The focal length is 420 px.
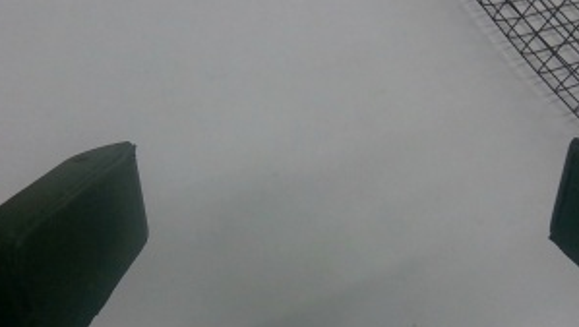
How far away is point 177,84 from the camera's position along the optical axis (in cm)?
19.9

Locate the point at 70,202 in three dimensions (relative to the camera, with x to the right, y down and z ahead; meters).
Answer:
(-0.035, 0.006, 0.070)

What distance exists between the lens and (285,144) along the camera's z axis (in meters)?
0.18

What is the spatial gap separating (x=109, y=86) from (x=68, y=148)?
3.5 cm

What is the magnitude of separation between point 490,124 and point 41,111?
0.20m

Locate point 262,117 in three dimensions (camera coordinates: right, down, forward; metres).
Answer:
(-0.012, -0.021, 0.191)

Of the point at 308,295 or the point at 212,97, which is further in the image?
the point at 212,97

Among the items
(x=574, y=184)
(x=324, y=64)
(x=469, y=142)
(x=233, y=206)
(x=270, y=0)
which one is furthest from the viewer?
(x=270, y=0)

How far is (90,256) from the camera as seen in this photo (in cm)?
7.5

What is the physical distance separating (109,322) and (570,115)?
0.734ft

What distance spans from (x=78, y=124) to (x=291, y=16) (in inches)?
4.62

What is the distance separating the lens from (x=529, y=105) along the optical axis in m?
0.20

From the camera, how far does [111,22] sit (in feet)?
0.71

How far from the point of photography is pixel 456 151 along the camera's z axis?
0.19 meters

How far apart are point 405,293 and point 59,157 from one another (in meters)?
0.15

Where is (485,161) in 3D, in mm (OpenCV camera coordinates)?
(89, -1, 184)

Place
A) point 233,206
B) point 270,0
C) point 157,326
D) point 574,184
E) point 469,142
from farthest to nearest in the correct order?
1. point 270,0
2. point 469,142
3. point 233,206
4. point 157,326
5. point 574,184

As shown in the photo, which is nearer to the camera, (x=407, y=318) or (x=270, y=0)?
(x=407, y=318)

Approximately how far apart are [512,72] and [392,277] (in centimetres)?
13.5

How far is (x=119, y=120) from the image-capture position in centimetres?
18.6

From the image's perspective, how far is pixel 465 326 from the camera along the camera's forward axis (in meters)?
0.15

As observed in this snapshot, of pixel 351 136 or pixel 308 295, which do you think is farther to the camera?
pixel 351 136

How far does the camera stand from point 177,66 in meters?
0.20
